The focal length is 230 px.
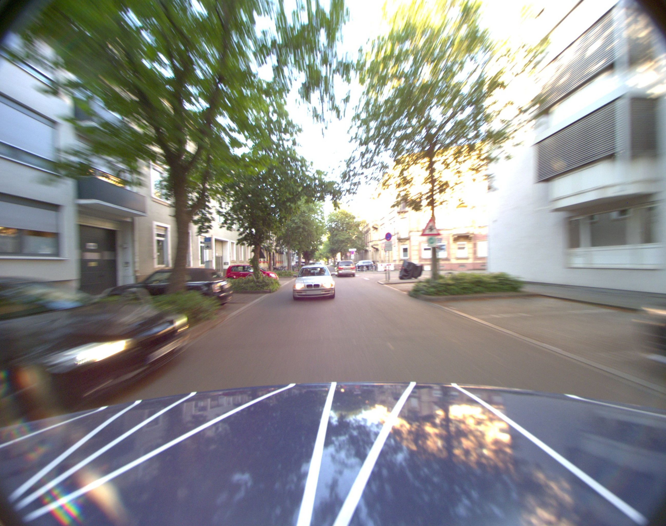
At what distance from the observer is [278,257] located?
49820 mm

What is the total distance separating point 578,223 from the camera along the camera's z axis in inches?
426

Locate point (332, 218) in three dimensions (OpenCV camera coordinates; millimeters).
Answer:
(-300, -9572, 47182)

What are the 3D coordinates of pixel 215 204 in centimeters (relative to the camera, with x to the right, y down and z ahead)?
(-322, -166, 636)

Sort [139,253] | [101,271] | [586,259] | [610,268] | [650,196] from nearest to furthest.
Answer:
[650,196] < [610,268] < [586,259] < [101,271] < [139,253]

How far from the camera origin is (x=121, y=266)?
37.9ft

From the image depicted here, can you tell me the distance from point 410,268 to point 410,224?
46.6ft

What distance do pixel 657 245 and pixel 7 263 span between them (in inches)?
776

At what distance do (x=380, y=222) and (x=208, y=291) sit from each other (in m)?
36.6

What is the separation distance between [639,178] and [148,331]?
13.0 meters

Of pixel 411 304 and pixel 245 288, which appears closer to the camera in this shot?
pixel 411 304

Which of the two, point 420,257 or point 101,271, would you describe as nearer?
point 101,271

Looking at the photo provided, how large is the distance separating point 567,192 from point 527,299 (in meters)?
4.26

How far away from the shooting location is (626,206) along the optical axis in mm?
7943

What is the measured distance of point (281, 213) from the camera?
13867 millimetres

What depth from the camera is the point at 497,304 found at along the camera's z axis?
817cm

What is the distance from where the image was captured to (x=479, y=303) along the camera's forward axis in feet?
27.7

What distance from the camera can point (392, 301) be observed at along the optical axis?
9328 millimetres

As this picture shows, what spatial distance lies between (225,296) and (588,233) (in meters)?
15.7

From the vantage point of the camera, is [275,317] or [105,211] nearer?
[275,317]

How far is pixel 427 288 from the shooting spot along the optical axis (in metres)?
9.62

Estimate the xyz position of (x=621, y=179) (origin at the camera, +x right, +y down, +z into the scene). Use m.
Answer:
(8.67, -2.58, 7.05)

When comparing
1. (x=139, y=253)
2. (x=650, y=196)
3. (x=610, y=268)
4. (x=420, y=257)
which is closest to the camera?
(x=650, y=196)
